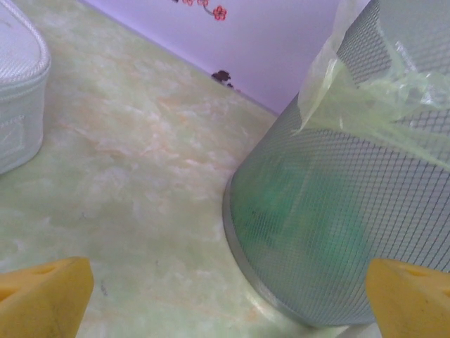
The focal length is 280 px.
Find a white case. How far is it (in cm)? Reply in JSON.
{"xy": [24, 51], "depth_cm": 17.0}
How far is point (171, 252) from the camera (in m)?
0.247
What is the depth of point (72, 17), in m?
0.361
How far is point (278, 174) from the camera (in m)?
0.229
